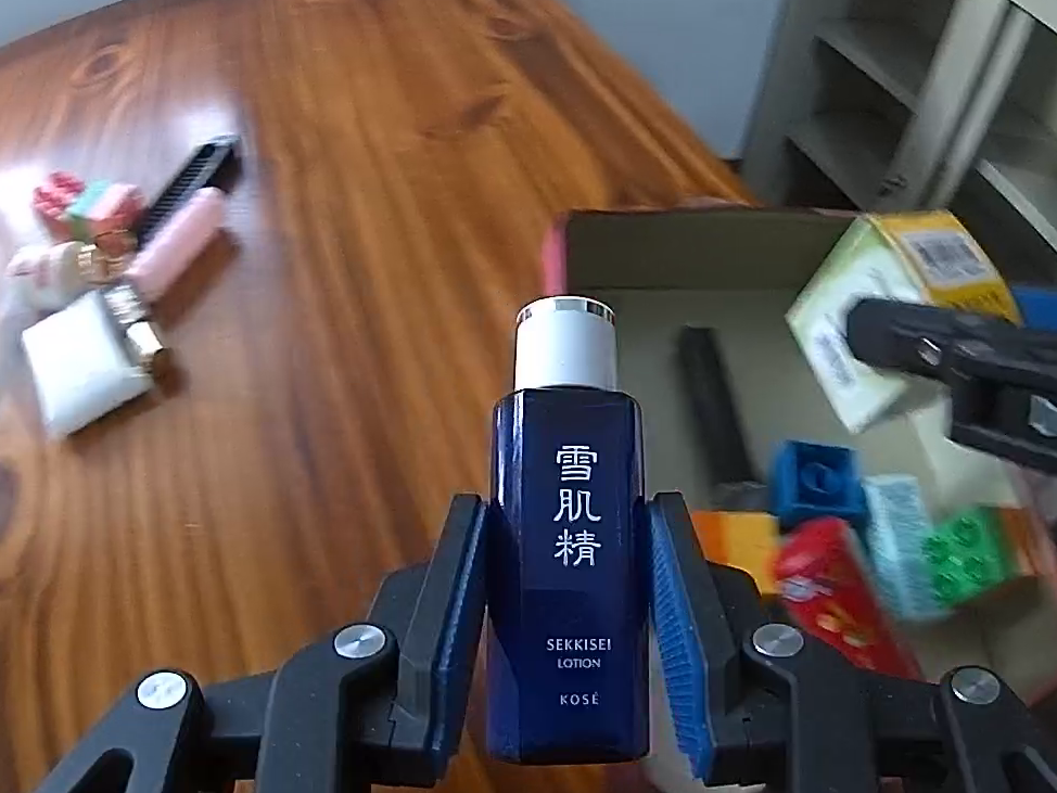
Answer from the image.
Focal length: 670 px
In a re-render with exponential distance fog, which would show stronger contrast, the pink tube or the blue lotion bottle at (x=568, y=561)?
the blue lotion bottle
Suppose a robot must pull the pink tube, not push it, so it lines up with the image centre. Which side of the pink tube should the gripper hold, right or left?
right
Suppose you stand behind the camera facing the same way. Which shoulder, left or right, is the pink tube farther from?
right
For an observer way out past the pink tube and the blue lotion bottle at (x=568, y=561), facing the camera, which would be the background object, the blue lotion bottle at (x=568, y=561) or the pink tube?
the blue lotion bottle
